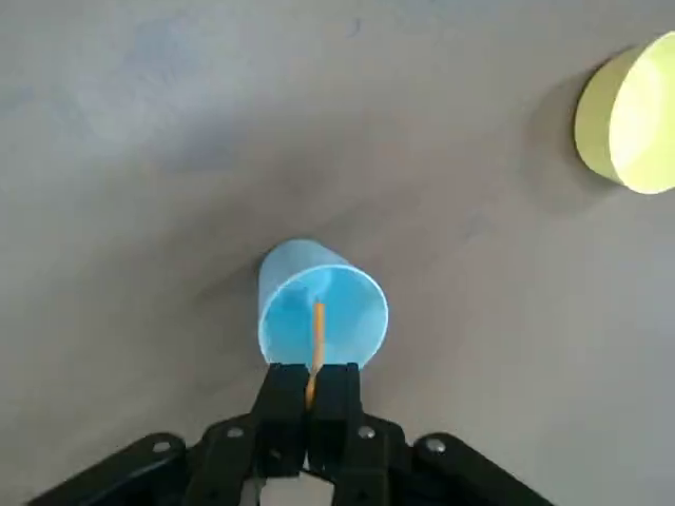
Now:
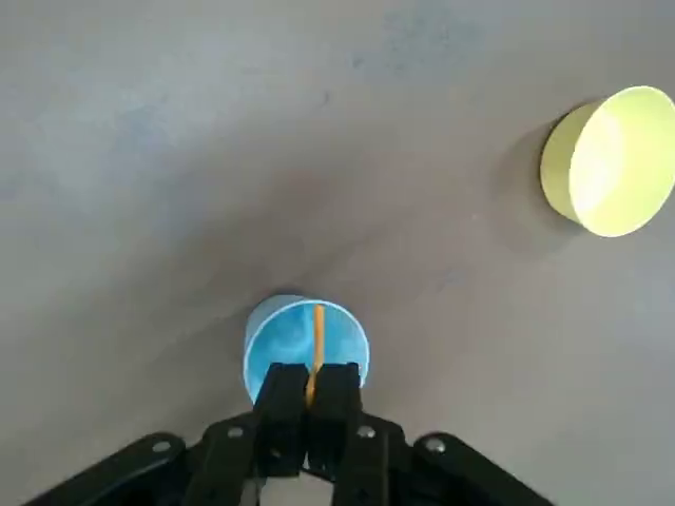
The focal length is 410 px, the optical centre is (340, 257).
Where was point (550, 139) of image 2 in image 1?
[586, 91]
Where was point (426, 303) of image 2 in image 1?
[447, 262]
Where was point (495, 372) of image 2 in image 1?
[514, 341]
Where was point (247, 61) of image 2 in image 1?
out of view
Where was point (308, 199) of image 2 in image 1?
[327, 141]
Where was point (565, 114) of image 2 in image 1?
[604, 62]
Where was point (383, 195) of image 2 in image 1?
[407, 141]
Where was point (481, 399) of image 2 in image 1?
[498, 369]
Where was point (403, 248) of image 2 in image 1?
[425, 201]
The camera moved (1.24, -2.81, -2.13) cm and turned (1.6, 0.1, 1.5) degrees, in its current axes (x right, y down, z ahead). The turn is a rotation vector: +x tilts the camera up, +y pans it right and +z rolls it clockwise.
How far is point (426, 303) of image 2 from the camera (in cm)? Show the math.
Match in image 1: (447, 262)
Lens distortion: small
With the camera's turn undone = (447, 262) rotated by (-1.6, -0.1, -1.5) degrees = (447, 271)
Shift in y = 271 - 303 = -32 px
Pixels from centre = 271 - 257 = 14 px
Depth = (focal length · move down - pixels from centre · move ahead) / shift = (410 · (-2.81) - 14 · (-2.13)) / (-32) = (-1152.1 - (-29.82)) / (-32) = -1122.28 / (-32) = 35.1 cm
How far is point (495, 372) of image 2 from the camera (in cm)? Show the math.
Match in image 1: (514, 341)
Lens distortion: small
With the camera's turn undone = (514, 341) rotated by (-1.6, -0.1, -1.5) degrees = (516, 348)
Shift in y = 348 - 372 = -24 px
Pixels from centre = 348 - 257 = 91 px
Depth = (focal length · move down - pixels from centre · move ahead) / shift = (410 · (-2.81) - 91 · (-2.13)) / (-24) = (-1152.1 - (-193.83)) / (-24) = -958.27 / (-24) = 39.9 cm
